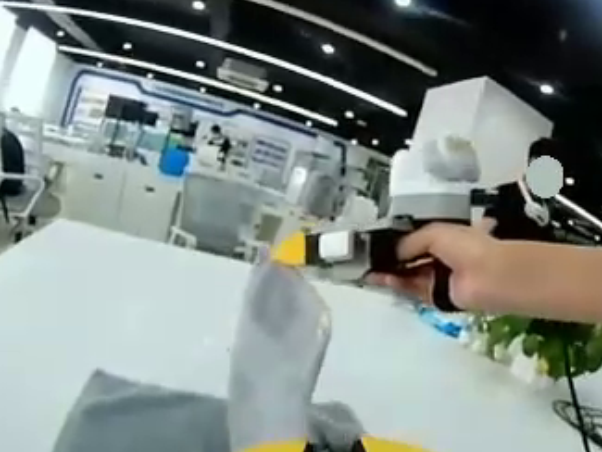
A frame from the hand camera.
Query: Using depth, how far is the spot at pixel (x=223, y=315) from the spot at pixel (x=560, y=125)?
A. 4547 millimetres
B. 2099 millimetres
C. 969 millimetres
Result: A. 4547 millimetres
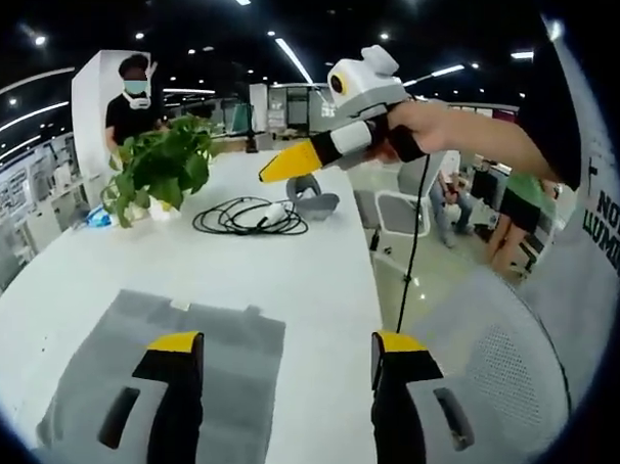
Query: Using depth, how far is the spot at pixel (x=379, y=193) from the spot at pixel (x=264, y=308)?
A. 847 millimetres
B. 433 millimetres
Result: A. 847 millimetres
